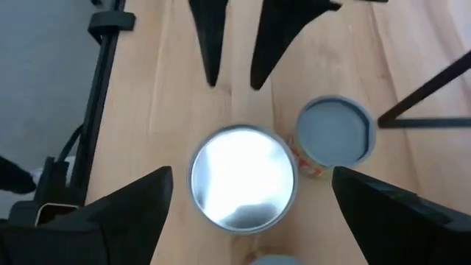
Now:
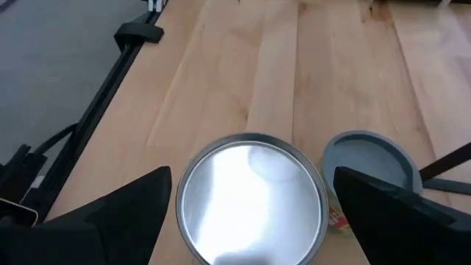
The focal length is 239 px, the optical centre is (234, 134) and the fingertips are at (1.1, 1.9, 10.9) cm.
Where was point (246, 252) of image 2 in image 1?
[245, 211]
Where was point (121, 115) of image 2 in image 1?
[119, 110]
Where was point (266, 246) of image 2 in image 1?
[258, 202]
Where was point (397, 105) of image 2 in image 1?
[364, 56]
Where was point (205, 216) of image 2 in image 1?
[209, 191]
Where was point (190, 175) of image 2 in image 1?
[194, 163]
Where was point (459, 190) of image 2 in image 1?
[415, 125]
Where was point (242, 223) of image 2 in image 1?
[239, 192]
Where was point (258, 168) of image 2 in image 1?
[245, 151]
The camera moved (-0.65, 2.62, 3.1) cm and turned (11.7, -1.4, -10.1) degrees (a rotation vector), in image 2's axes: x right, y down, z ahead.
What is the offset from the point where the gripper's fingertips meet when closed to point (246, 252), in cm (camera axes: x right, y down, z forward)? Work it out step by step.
Match in image 1: (245, 211)
Lens distortion: small
Without the rotation = (245, 211) rotated by (-11.7, 1.4, 10.1) degrees = (233, 271)
Shift in y = 271 - 252 = 19 px
Pixels from centre = 271 - 134 = 137 px
Depth = (focal length × move down - pixels from centre × move ahead) / shift = (239 × 2.62 - 137 × 3.1) / 19 = (626.18 - 424.7) / 19 = 201.48 / 19 = 10.6 cm
Right of the camera = (x - centre x) × depth / focal length = (246 - 234) × 10.6 / 239 = 0.5 cm
Down from the camera = (y - centre y) × depth / focal length = (252 - 134) × 10.6 / 239 = 5.2 cm
Offset = (right, down, depth) - fingertips = (0.5, 5.2, 10.6) - (1.1, 1.9, 10.9) = (-0.6, 3.3, -0.3) cm
Between the fingers? no
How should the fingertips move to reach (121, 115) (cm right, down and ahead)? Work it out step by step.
Match in image 1: (119, 110)
Lens distortion: small
Without the rotation = (119, 110) rotated by (-11.7, 1.4, 10.1) degrees = (129, 140)
Shift in y = 140 - 115 = 25 px
Pixels from centre = 140 - 134 = 6 px
Depth = (focal length × move down - pixels from centre × move ahead) / shift = (239 × 2.62 - 6 × 3.1) / 25 = (626.18 - 18.6) / 25 = 607.58 / 25 = 24.3 cm
Right of the camera = (x - centre x) × depth / focal length = (121 - 234) × 24.3 / 239 = -11.5 cm
Down from the camera = (y - centre y) × depth / focal length = (115 - 134) × 24.3 / 239 = -1.9 cm
Offset = (right, down, depth) - fingertips = (-11.5, -1.9, 24.3) - (1.1, 1.9, 10.9) = (-12.6, -3.8, 13.4) cm
Between the fingers? no
